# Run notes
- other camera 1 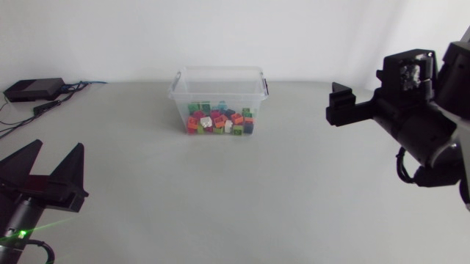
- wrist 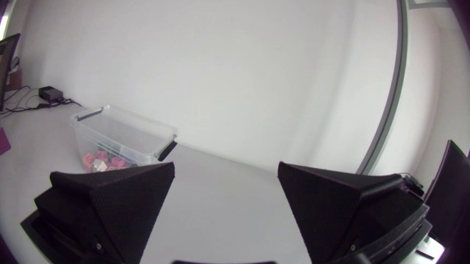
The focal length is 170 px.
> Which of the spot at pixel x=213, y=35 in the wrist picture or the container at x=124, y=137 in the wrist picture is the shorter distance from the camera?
The container at x=124, y=137 in the wrist picture.
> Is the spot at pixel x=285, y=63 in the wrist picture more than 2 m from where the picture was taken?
Nope.
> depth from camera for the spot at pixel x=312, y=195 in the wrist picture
About 0.063 m.
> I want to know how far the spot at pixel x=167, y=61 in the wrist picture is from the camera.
About 0.645 m.
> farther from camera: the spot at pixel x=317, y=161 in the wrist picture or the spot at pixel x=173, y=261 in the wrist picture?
The spot at pixel x=317, y=161 in the wrist picture.
